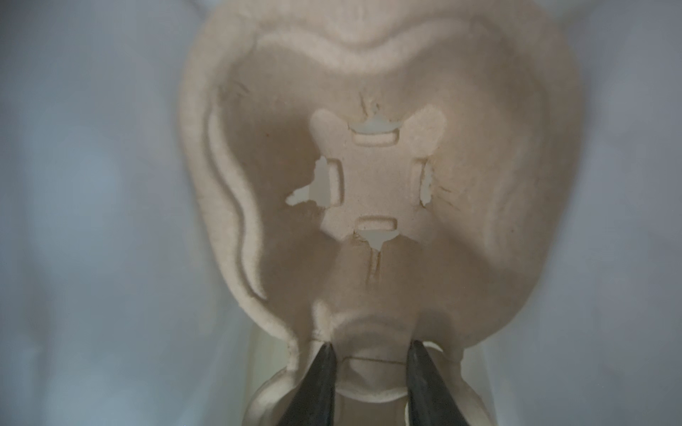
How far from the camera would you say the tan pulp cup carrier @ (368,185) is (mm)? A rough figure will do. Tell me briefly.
Looks like 87 mm.
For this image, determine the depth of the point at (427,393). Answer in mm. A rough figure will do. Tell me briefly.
I'd estimate 62 mm.
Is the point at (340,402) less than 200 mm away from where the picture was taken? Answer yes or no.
yes
